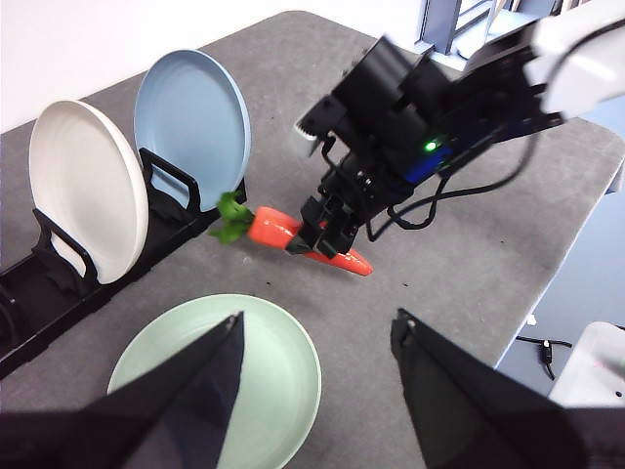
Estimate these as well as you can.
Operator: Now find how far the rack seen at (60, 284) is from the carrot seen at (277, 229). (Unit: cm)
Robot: 25.5 cm.
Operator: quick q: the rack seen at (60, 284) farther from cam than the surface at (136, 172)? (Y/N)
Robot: Y.
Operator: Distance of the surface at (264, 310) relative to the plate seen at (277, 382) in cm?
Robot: 7.9 cm.
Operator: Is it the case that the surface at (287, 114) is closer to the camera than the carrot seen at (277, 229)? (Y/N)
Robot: N.
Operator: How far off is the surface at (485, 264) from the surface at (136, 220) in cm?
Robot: 41.8 cm.
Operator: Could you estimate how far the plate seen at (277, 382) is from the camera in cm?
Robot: 44.7 cm.
